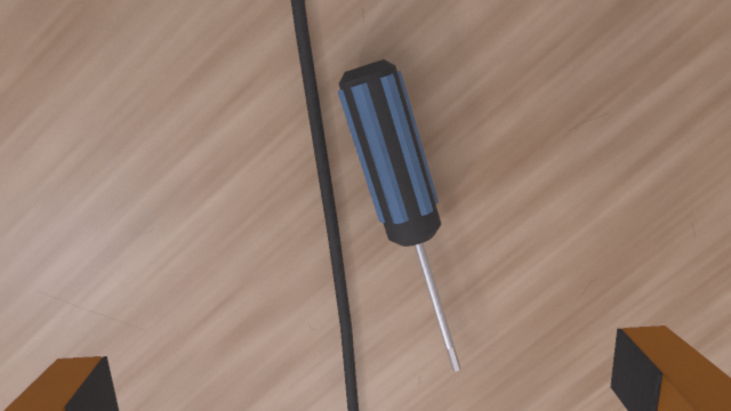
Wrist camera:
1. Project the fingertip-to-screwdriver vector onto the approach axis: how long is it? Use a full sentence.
The forward distance from the fingertips along the gripper's pointing direction to the screwdriver is 6.5 cm.
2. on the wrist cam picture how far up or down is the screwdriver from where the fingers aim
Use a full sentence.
Seen from the wrist camera, the screwdriver sits off the gripper axis vertically, at 2.9 cm up.
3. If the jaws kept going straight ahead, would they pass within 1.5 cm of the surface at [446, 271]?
no
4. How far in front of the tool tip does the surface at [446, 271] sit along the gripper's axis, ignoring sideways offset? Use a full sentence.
In the pointing direction, the distance still to close between the jaws and the surface at [446, 271] is 8.3 cm.
